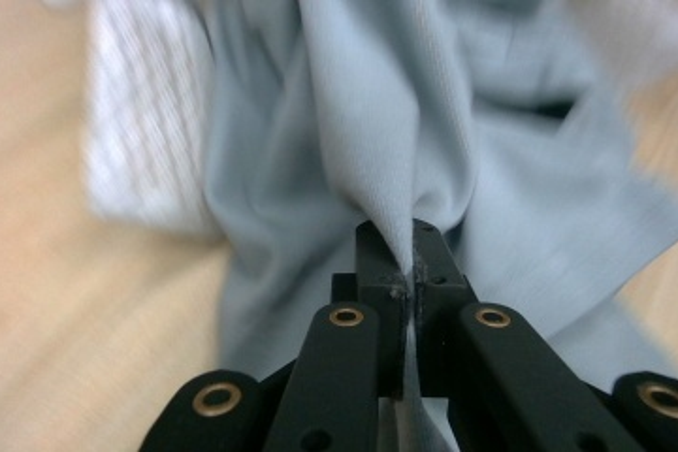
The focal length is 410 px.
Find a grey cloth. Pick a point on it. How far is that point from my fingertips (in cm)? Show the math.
Where the fingertips would meet: at (392, 253), depth ≈ 11.4 cm
Grey cloth: at (392, 102), depth ≈ 9.2 cm
Ahead = object depth - fingertip depth = 9.2 - 11.4 = -2.2 cm
Right of the fingertips ≈ -0.2 cm
Down from the fingertips ≈ -3.5 cm
Distance = √(ahead² + right² + down²) = √((-2.2)² + (-0.2)² + (-3.5)²) = 4.1 cm
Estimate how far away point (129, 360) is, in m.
0.125
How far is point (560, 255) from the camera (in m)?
0.115
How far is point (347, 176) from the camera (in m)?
0.091
